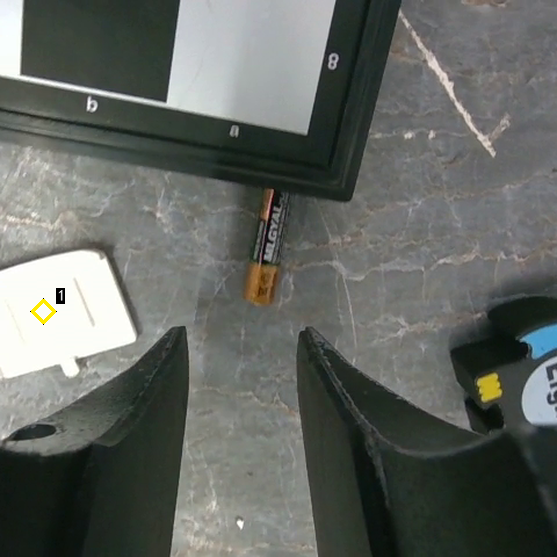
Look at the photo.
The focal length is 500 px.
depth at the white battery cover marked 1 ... 157 mm
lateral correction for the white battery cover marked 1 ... left
